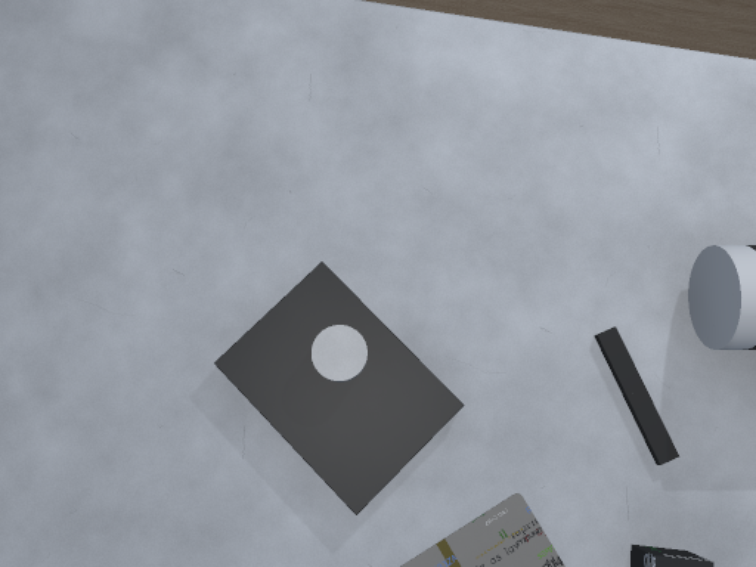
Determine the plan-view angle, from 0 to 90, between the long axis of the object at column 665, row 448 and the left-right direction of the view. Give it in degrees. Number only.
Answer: 67
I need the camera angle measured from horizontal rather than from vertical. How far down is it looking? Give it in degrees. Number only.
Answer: 79
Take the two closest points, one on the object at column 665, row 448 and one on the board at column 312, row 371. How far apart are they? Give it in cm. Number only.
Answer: 8
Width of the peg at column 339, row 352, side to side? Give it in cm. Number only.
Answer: 3
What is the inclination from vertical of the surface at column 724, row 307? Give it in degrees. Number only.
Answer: 0
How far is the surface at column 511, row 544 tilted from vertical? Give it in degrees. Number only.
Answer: 90
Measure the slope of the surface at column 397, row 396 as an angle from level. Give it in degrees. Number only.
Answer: 0
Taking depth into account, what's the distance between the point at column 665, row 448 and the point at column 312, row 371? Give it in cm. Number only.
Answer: 19
